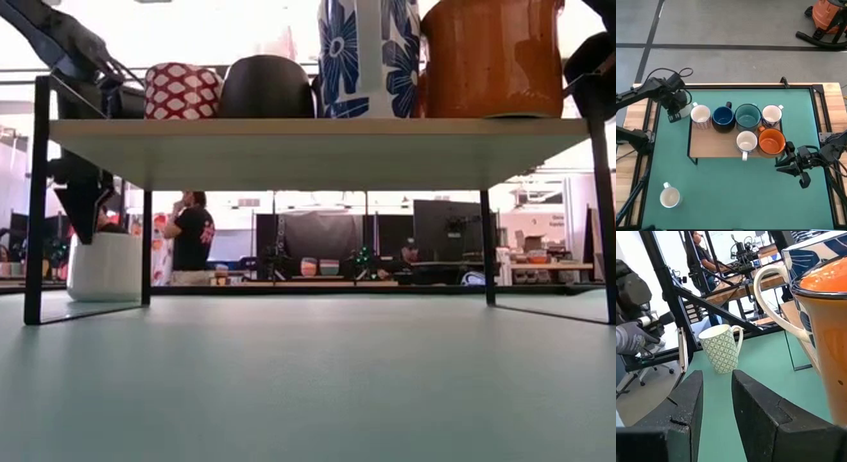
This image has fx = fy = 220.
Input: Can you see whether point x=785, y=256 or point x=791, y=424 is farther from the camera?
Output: point x=785, y=256
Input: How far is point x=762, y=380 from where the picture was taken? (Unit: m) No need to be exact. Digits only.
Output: 0.49
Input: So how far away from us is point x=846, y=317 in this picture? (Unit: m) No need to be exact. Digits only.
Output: 0.08
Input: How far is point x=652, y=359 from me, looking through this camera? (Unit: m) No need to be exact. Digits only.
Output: 0.74
